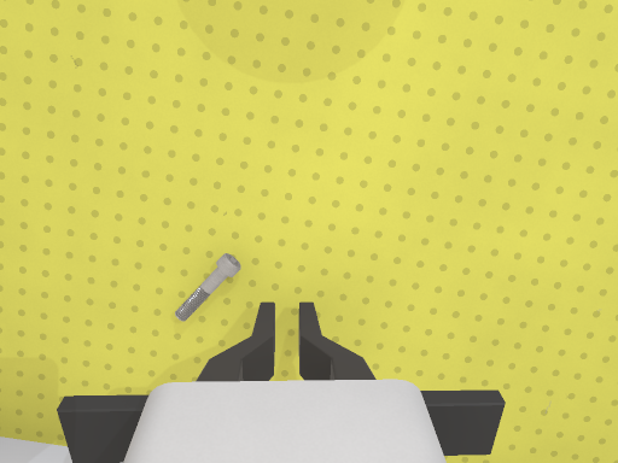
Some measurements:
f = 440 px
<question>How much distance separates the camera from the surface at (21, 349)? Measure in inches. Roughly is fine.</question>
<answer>8 in</answer>
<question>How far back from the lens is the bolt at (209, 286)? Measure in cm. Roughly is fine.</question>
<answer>18 cm</answer>
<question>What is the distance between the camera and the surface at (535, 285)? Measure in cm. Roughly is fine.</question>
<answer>19 cm</answer>
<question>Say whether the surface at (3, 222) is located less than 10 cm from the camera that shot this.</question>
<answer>No</answer>
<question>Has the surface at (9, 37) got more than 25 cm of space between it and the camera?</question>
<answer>No</answer>
